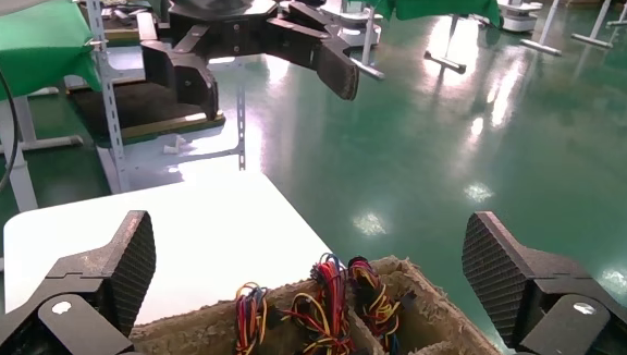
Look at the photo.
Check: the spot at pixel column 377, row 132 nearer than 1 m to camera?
Nope.
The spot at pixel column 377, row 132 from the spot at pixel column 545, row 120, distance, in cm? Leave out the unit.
112.1
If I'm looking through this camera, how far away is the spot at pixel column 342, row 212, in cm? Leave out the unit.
216.2
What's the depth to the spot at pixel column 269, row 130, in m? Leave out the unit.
2.861
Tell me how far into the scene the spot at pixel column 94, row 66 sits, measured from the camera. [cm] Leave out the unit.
141.3
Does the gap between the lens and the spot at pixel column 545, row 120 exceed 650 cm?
Nope.
